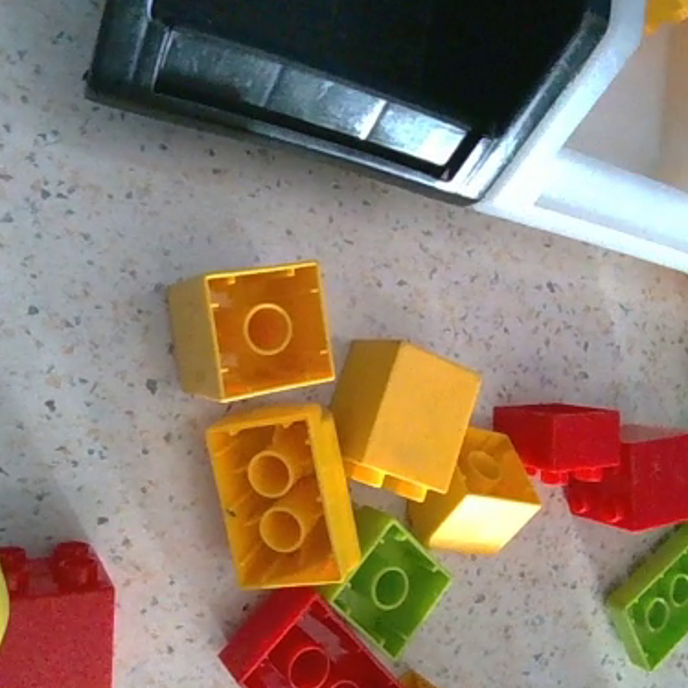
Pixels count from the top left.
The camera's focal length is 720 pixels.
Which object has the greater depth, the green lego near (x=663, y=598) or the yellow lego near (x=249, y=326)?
the green lego
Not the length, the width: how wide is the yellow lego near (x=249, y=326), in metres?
0.032 metres
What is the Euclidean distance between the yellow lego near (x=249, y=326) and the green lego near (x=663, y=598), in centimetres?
21.2 centimetres
